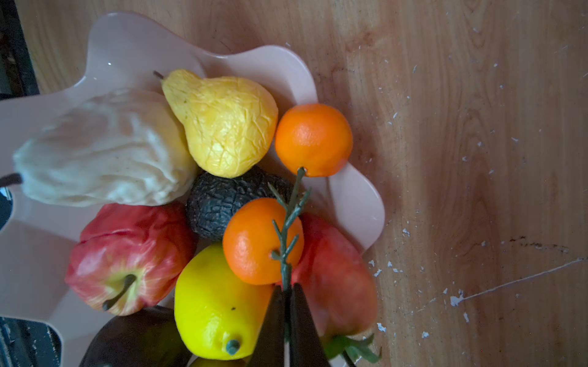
Of the yellow-green fruit near (225, 109) and the dark avocado near (219, 195), the one farther from the camera is the dark avocado.
Edge to edge, the yellow-green fruit near (225, 109) spans 1.9 in.
The photo places the red tomato-like fruit near (333, 277) at a depth of 4.0 in.
